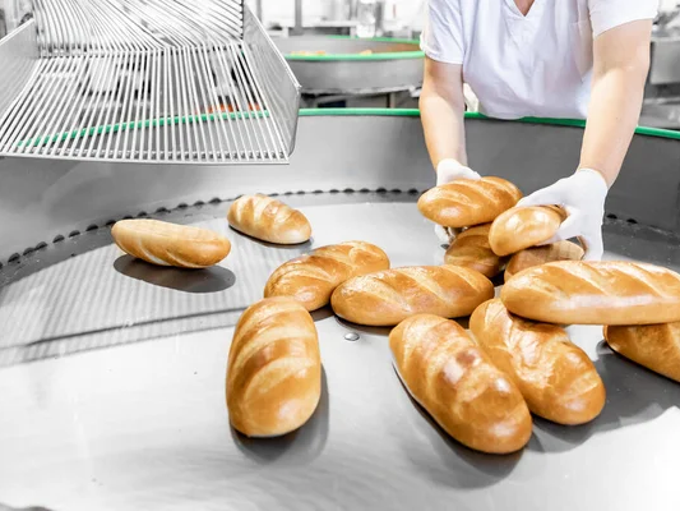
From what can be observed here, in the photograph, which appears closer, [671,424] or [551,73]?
[671,424]

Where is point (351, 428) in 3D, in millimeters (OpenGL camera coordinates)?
(15, -230, -826)

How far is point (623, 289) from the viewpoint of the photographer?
0.92 meters

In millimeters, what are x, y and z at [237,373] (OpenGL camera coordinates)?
(-136, -157, -827)

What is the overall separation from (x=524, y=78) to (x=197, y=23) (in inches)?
33.4

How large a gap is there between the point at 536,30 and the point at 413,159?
470 mm

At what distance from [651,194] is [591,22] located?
44 cm

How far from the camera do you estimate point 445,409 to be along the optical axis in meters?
0.79

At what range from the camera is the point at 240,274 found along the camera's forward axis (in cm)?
127

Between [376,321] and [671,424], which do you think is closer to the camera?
[671,424]

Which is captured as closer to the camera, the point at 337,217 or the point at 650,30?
the point at 650,30

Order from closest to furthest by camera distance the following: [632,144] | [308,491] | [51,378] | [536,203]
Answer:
[308,491]
[51,378]
[536,203]
[632,144]

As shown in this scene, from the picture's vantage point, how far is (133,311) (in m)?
1.12

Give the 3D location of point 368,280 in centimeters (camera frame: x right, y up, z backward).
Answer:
(5, -4, -107)

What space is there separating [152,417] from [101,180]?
2.71 ft

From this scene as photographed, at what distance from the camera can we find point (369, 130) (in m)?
1.76

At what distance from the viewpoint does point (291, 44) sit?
4493mm

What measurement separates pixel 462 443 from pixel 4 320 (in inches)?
31.5

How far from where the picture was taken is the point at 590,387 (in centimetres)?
81

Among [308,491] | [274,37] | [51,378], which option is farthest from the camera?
[274,37]

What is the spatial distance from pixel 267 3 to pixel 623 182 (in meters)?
5.79

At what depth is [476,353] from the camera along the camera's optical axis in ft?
2.75

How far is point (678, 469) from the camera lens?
0.76 m
